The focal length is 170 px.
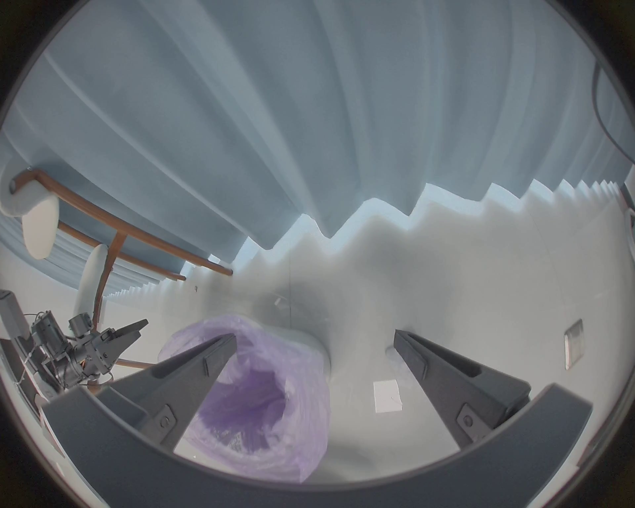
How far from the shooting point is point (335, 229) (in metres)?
0.456

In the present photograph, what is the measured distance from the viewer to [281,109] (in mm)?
182

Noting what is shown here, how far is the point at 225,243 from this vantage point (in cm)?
52.2

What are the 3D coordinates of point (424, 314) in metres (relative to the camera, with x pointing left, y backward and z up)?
(-0.248, -0.344, -0.137)

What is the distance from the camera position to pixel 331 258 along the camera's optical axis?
1.589ft

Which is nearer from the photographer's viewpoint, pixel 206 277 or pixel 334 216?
pixel 334 216

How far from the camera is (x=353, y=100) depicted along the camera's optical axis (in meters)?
0.228

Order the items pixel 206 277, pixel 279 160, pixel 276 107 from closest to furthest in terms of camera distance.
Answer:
1. pixel 276 107
2. pixel 279 160
3. pixel 206 277

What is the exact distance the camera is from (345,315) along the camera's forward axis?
1.352 ft

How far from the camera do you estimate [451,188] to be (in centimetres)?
38.0

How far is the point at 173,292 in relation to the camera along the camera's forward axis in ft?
2.332

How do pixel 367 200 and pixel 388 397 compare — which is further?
pixel 367 200

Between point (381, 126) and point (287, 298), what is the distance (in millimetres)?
474

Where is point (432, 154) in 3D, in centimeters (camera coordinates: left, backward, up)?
(-25.9, -30.8, 22.4)

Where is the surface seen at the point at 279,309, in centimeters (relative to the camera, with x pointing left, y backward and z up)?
(11.0, -48.3, -16.0)

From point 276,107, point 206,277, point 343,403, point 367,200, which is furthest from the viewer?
point 206,277

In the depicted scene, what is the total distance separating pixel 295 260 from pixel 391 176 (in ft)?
1.155

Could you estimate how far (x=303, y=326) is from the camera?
0.439 metres

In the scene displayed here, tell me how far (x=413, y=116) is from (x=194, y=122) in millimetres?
362

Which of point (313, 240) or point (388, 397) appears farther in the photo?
point (313, 240)

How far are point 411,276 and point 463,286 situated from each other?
13.4 centimetres

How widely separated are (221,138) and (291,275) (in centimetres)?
39.0

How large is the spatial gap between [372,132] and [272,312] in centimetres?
51.5
